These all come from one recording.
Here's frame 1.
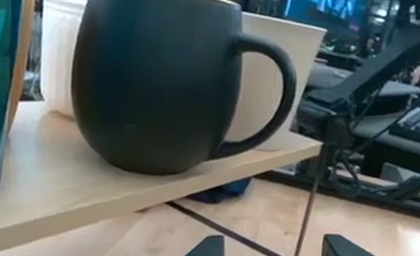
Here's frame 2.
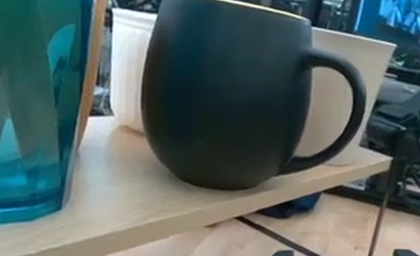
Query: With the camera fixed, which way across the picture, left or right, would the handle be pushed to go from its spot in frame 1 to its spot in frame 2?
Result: right
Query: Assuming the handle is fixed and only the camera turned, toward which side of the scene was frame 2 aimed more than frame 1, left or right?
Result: left
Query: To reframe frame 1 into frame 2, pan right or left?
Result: left
